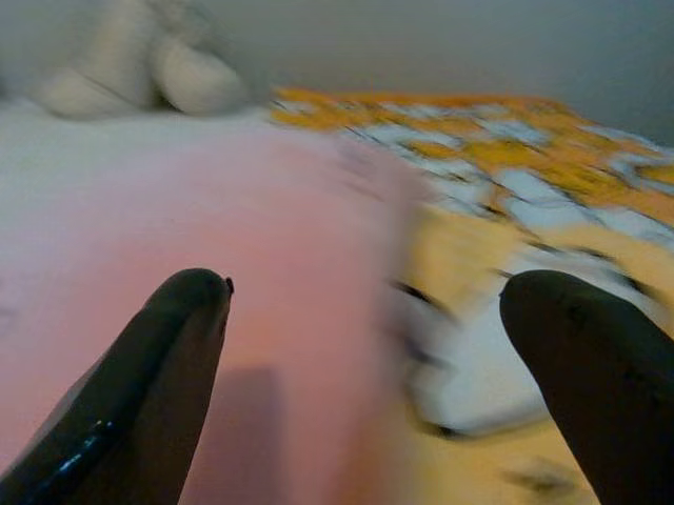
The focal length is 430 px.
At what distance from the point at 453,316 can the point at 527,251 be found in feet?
0.246

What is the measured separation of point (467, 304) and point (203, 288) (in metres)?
0.215

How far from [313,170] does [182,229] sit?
9.6cm

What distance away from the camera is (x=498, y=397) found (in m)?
0.211

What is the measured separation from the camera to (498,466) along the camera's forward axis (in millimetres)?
191

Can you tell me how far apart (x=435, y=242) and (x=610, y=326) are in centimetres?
28.3

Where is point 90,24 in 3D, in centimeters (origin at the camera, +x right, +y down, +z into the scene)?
(-62.5, -57.4, 108.8)

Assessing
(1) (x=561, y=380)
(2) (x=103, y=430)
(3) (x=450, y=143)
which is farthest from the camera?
(3) (x=450, y=143)

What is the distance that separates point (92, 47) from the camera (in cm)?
98.3

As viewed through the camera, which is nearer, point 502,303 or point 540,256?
point 502,303

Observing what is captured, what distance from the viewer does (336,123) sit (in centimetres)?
90.1

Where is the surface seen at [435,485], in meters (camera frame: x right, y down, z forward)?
(0.044, 0.105, 0.190)

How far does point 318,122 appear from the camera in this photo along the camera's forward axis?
899 mm

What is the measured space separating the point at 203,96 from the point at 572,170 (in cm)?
77.9

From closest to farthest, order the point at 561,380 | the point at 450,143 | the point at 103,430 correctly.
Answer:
the point at 103,430, the point at 561,380, the point at 450,143

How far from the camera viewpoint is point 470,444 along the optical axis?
200 mm

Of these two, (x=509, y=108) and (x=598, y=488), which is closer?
(x=598, y=488)

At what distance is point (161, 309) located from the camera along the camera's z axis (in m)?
0.079

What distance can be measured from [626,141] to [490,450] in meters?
0.823

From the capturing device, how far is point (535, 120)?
93.1 centimetres

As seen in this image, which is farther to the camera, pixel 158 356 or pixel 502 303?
pixel 502 303

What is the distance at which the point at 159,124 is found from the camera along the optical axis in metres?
0.922

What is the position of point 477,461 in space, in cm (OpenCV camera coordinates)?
(6.5, 9.7, 19.4)
